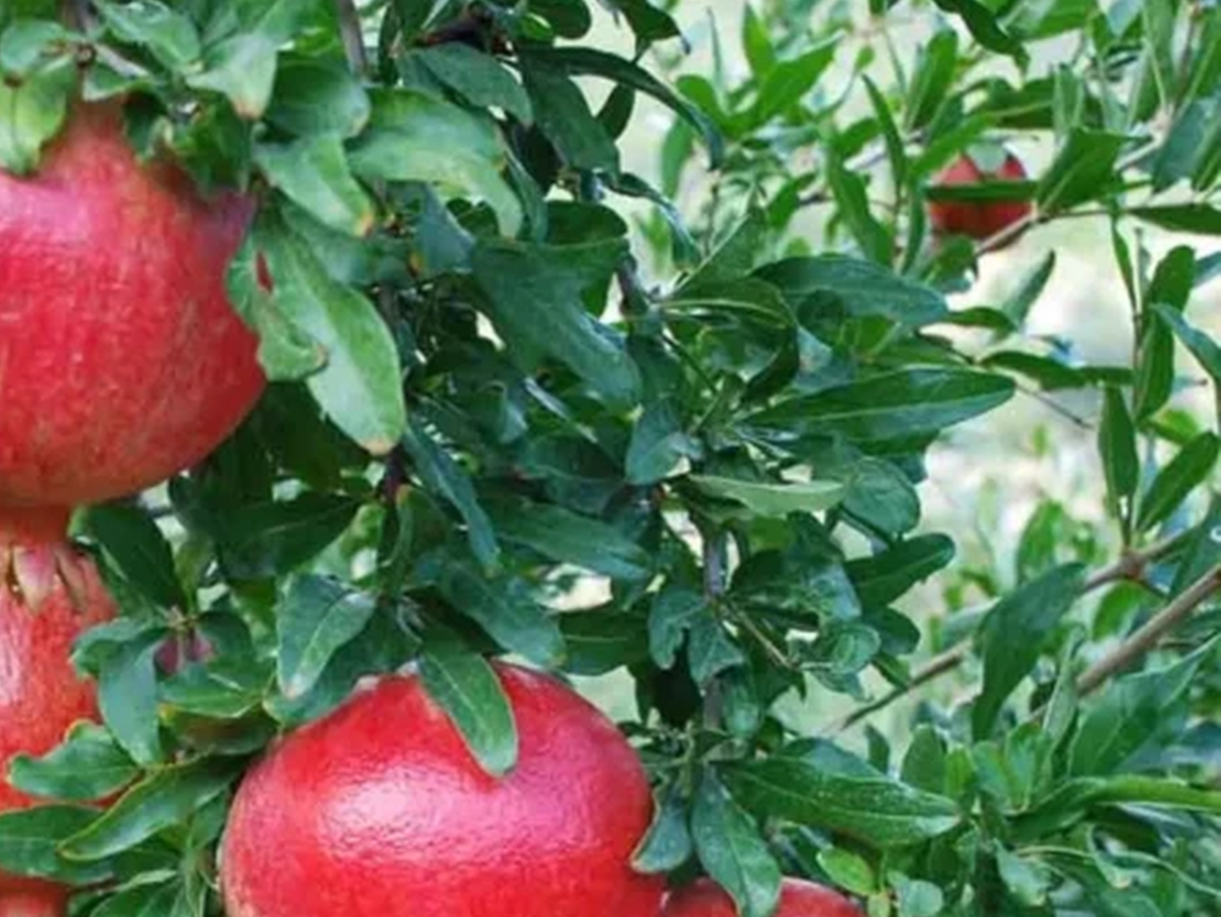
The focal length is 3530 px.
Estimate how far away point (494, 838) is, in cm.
66.6
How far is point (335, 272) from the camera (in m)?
0.63
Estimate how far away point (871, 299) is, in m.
0.80
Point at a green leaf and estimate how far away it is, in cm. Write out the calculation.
Pixel: (891, 406)
Edge pixels: (751, 420), (1014, 392)
Span in the image = sqrt((1014 - 751)^2 + (420 - 392)^2) = 264 px
Actual span ≈ 5.8 cm
Depth = focal length * actual span / span in the image = 3530 * 5.8 / 264 = 77.6 cm
